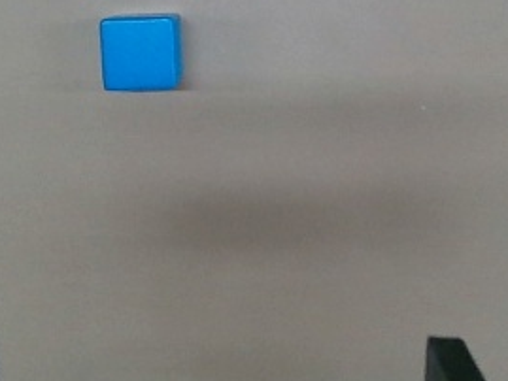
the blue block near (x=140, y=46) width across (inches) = 2.1
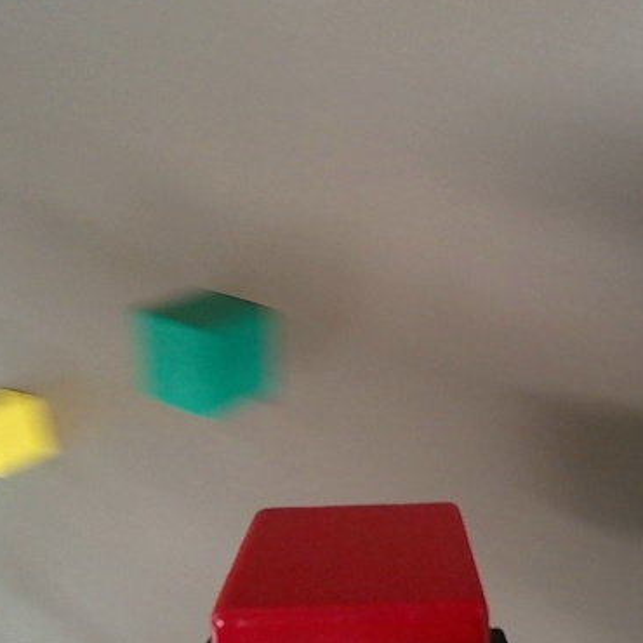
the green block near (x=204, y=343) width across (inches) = 2.6
